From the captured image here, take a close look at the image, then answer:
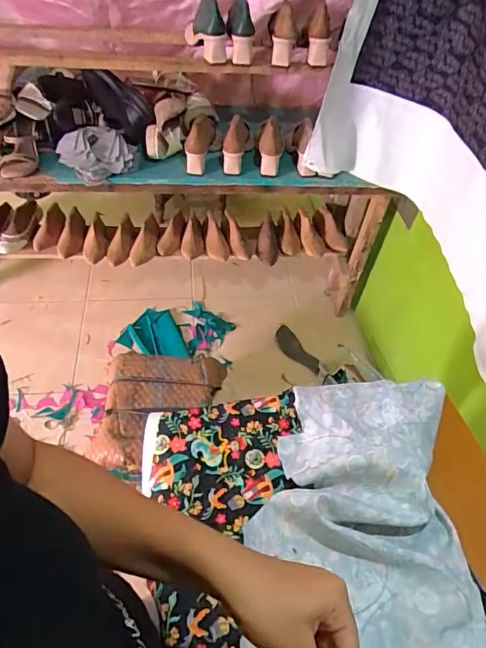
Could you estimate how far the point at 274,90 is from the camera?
1.551m

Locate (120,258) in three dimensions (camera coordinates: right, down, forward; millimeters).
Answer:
(-428, -231, 1625)

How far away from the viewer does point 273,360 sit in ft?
5.489

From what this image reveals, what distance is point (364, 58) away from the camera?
3.783 feet

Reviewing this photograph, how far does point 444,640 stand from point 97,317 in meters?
1.564

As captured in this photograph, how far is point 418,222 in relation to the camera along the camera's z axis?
1398 mm

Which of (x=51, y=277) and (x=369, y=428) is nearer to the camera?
(x=369, y=428)

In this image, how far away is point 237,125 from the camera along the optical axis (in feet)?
4.227

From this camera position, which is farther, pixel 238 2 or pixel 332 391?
pixel 238 2

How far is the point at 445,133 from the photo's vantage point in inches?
47.23

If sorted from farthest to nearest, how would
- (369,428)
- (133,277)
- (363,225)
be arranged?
(133,277)
(363,225)
(369,428)

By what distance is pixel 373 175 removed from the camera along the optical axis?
135.9 cm

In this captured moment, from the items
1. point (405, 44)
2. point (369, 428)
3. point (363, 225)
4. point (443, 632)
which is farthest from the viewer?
point (363, 225)

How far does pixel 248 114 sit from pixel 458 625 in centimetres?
141.5

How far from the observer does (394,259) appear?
1.533 meters

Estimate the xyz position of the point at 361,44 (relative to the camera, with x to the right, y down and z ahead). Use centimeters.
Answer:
(29.1, -68.7, 113.7)

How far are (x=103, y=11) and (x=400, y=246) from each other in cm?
112.0

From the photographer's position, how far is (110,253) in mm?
1624

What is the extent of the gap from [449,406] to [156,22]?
1382 mm

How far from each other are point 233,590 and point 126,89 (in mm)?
1332

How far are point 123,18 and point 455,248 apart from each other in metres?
1.154

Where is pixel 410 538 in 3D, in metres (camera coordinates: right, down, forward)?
(0.215, 0.275, 0.595)

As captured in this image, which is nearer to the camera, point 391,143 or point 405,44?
point 405,44
